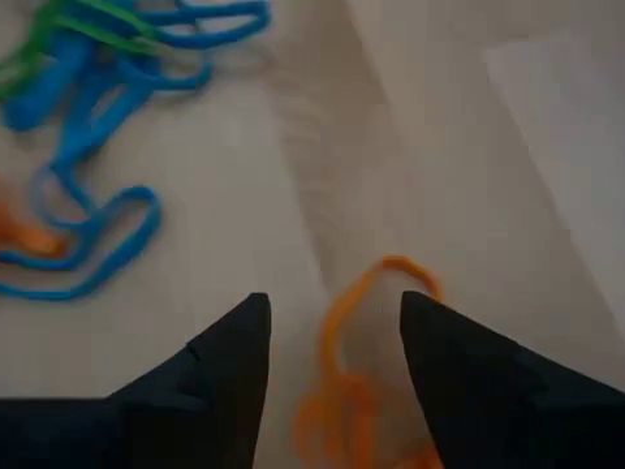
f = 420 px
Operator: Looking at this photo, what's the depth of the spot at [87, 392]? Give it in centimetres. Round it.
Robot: 12 centimetres
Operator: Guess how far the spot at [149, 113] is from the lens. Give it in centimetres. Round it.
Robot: 15 centimetres
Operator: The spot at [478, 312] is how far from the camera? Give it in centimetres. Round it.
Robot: 14 centimetres
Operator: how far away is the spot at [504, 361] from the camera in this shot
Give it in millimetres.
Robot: 70 millimetres
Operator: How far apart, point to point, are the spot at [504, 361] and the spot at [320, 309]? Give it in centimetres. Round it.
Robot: 7 centimetres
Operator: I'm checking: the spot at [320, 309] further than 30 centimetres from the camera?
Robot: no
